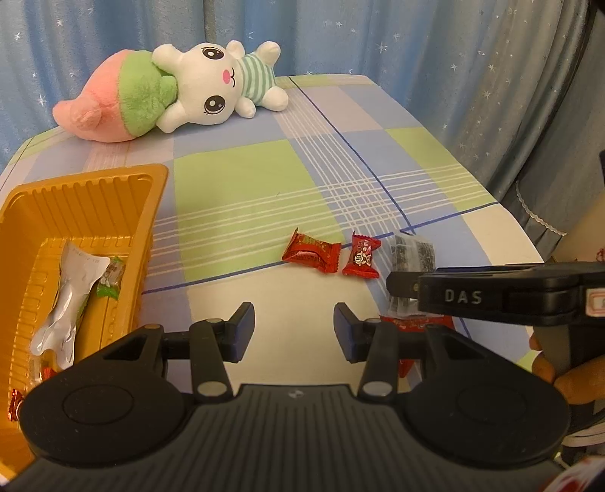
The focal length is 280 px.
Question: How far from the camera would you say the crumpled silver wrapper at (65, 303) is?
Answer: ~17.0 centimeters.

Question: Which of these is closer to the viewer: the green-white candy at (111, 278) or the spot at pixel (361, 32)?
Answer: The green-white candy at (111, 278).

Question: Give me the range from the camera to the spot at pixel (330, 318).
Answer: ~21.2 centimeters.

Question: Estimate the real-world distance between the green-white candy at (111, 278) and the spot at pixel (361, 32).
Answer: ~62.3 centimeters.

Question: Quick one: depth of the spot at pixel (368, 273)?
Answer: ~22.8 centimeters.

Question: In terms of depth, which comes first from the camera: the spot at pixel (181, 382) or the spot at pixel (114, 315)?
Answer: The spot at pixel (181, 382).

